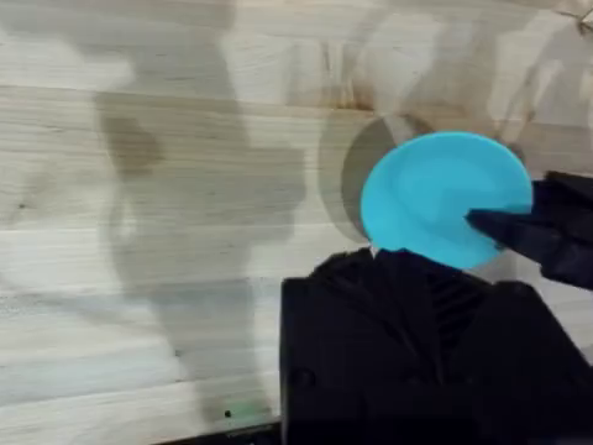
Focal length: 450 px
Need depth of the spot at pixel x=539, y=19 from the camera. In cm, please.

I'd say 38.9 centimeters.

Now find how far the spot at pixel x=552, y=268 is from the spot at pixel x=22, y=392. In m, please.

~0.378 meters

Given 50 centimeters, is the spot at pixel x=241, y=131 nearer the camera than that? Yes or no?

Yes

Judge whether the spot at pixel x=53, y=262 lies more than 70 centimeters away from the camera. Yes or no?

No

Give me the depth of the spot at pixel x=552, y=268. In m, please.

Roughly 0.295 meters.

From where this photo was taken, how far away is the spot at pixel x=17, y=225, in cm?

It's roughly 28.7 centimeters from the lens.

